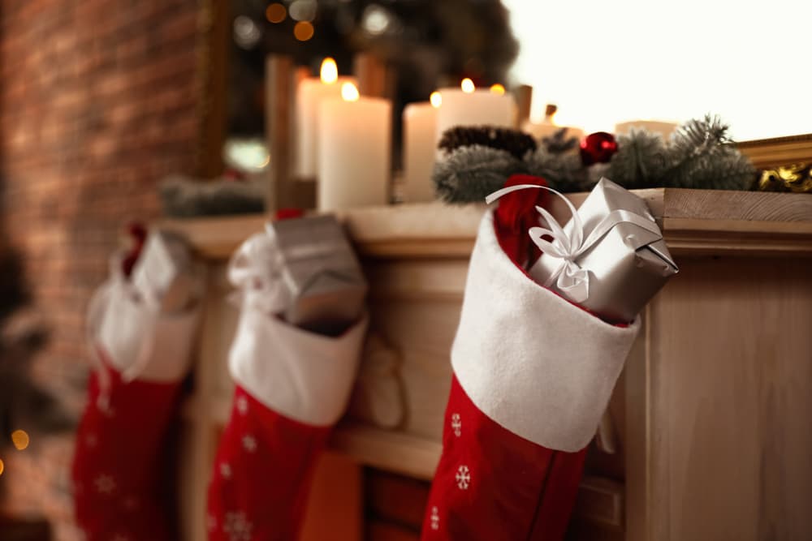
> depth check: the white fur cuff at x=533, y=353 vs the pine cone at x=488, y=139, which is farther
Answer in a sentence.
Comparing the white fur cuff at x=533, y=353 with the pine cone at x=488, y=139, the object at greater depth is the pine cone.
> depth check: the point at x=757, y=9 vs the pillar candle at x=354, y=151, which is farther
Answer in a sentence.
Comparing the point at x=757, y=9 with the pillar candle at x=354, y=151, the object at greater depth is the pillar candle at x=354, y=151.
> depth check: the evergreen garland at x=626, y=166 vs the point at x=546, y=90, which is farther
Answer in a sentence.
Comparing the evergreen garland at x=626, y=166 with the point at x=546, y=90, the object at greater depth is the point at x=546, y=90.
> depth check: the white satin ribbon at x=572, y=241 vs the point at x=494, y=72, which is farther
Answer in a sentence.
Comparing the white satin ribbon at x=572, y=241 with the point at x=494, y=72, the object at greater depth is the point at x=494, y=72.
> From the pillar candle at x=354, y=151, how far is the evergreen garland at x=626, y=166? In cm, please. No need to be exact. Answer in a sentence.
The 3D distance between the pillar candle at x=354, y=151 and the evergreen garland at x=626, y=166 comes to 48 centimeters.
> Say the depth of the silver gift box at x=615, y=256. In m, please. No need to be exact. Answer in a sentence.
Along the camera's viewing axis, the silver gift box at x=615, y=256 is 1.13 meters out.
